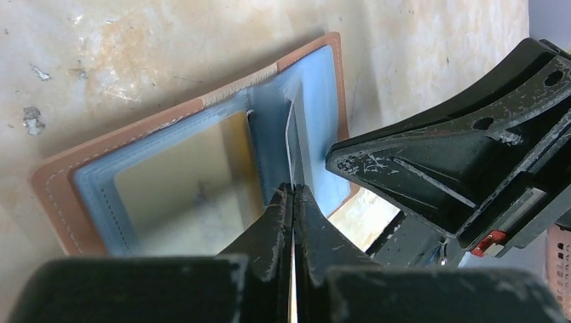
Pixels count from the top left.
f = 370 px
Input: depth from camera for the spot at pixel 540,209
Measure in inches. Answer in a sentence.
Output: From the viewpoint of this photo, the spot at pixel 540,209 is 6.6 in away.
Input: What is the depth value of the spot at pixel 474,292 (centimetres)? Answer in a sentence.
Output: Looking through the camera, the spot at pixel 474,292 is about 3.1 cm away.
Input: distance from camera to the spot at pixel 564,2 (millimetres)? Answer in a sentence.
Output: The distance from the camera to the spot at pixel 564,2 is 530 mm.
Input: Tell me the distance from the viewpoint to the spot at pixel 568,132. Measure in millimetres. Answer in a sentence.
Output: Looking through the camera, the spot at pixel 568,132 is about 154 mm away.
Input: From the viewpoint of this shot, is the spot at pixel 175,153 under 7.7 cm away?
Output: no
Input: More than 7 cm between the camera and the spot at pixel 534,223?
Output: yes
